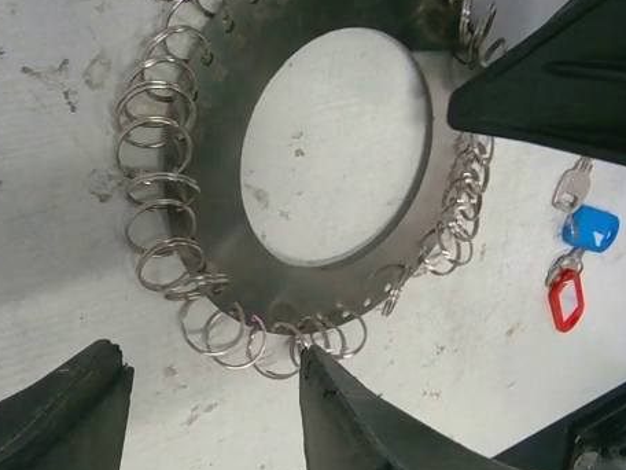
[request] In a left-to-right scan of the image, is the small silver key at pixel (x=570, y=193) met after or before the midpoint? Answer in JSON.
[reply] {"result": "after"}
[request] Turning the image 90 degrees counterclockwise, in which half would the small silver key at pixel (x=570, y=193) land, bottom or top? Answer in JSON.
[reply] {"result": "top"}
[request] Which side of the photo is the red tag at pixel (x=566, y=298) not on, right or left? Answer in JSON.
[reply] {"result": "left"}
[request] Panning which way, left or right, would be a mistake if you want the red tag at pixel (x=566, y=298) centred in the shot? Answer in JSON.
[reply] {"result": "left"}
